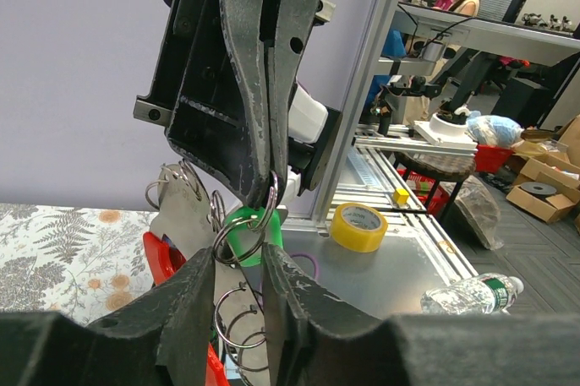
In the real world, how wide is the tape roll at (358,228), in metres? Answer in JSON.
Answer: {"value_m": 0.101}
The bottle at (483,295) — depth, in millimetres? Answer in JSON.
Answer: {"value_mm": 577}
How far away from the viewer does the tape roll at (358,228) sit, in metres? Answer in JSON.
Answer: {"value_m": 0.697}
